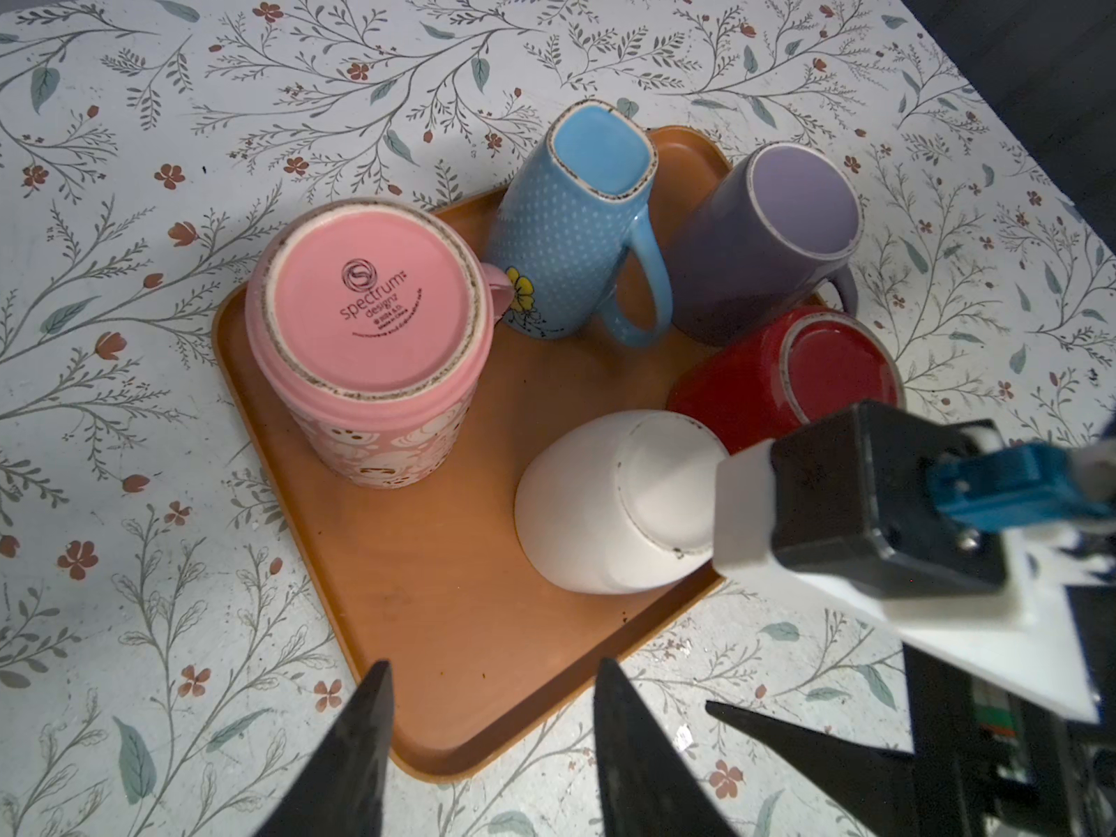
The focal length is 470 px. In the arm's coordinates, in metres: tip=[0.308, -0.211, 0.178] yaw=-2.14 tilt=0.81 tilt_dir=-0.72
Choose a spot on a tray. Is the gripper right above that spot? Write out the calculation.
Tray: at (438, 600)
Spot straight below the gripper: (439, 631)
Gap right in the image ≈ -0.001 m
Gap up in the image ≈ 0.015 m
Image right, in the arm's axes = (cos(yaw), sin(yaw)) = (cos(-2.14), sin(-2.14)) = (-0.539, -0.842)
Image up, in the arm's axes = (-sin(yaw), cos(yaw)) = (0.842, -0.539)
Move = gap right × image right + gap up × image up = -0.001 × (-0.539, -0.842) + 0.015 × (0.842, -0.539) = (0.013, -0.007) m
Goal = tip + move = (0.308, -0.211) + (0.013, -0.007) = (0.321, -0.218) m
Distance to move = √(0.013² + (-0.007)²) = 0.015 m
Lined up (within 0.02 m)? 0.015 < 0.02, so yes
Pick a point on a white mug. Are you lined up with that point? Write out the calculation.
White mug: at (614, 495)
Spot straight below the gripper: (439, 631)
Gap right in the image ≈ 0.062 m
Gap up in the image ≈ 0.052 m
Image right, in the arm's axes = (cos(yaw), sin(yaw)) = (cos(-2.14), sin(-2.14)) = (-0.539, -0.842)
Image up, in the arm's axes = (-sin(yaw), cos(yaw)) = (0.842, -0.539)
Move = gap right × image right + gap up × image up = 0.062 × (-0.539, -0.842) + 0.052 × (0.842, -0.539) = (0.010, -0.080) m
Goal = tip + move = (0.308, -0.211) + (0.010, -0.080) = (0.318, -0.291) m
Distance to move = √(0.010² + (-0.080)²) = 0.081 m
Lined up (within 0.02 m)? 0.081 ≥ 0.02, so no
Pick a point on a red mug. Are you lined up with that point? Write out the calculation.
Red mug: at (810, 364)
Spot straight below the gripper: (439, 631)
Gap right in the image ≈ 0.173 m
Gap up in the image ≈ 0.116 m
Image right, in the arm's axes = (cos(yaw), sin(yaw)) = (cos(-2.14), sin(-2.14)) = (-0.539, -0.842)
Image up, in the arm's axes = (-sin(yaw), cos(yaw)) = (0.842, -0.539)
Move = gap right × image right + gap up × image up = 0.173 × (-0.539, -0.842) + 0.116 × (0.842, -0.539) = (0.004, -0.208) m
Goal = tip + move = (0.308, -0.211) + (0.004, -0.208) = (0.312, -0.419) m
Distance to move = √(0.004² + (-0.208)²) = 0.208 m
Lined up (within 0.02 m)? 0.208 ≥ 0.02, so no
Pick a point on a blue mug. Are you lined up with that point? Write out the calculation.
Blue mug: at (572, 216)
Spot straight below the gripper: (439, 631)
Gap right in the image ≈ 0.051 m
Gap up in the image ≈ 0.173 m
Image right, in the arm's axes = (cos(yaw), sin(yaw)) = (cos(-2.14), sin(-2.14)) = (-0.539, -0.842)
Image up, in the arm's axes = (-sin(yaw), cos(yaw)) = (0.842, -0.539)
Move = gap right × image right + gap up × image up = 0.051 × (-0.539, -0.842) + 0.173 × (0.842, -0.539) = (0.118, -0.136) m
Goal = tip + move = (0.308, -0.211) + (0.118, -0.136) = (0.426, -0.347) m
Distance to move = √(0.118² + (-0.136)²) = 0.180 m
Lined up (within 0.02 m)? 0.180 ≥ 0.02, so no
